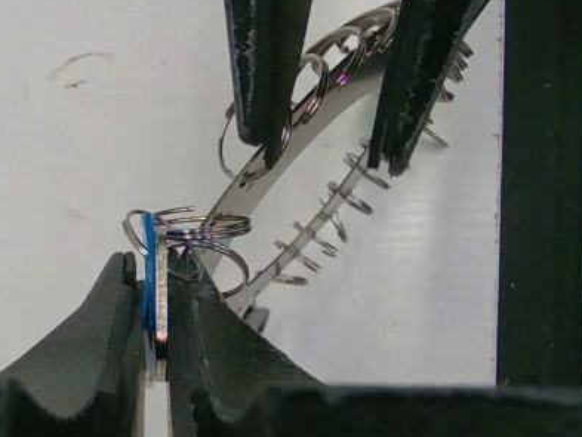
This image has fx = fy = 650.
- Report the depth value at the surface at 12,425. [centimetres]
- ~3.0 centimetres
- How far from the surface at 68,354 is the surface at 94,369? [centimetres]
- ~0.6 centimetres
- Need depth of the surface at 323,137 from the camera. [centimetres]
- ~33.1 centimetres
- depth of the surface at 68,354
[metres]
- ~0.082 metres
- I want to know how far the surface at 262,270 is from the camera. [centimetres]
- ~33.2 centimetres
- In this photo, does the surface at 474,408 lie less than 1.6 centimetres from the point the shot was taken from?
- no
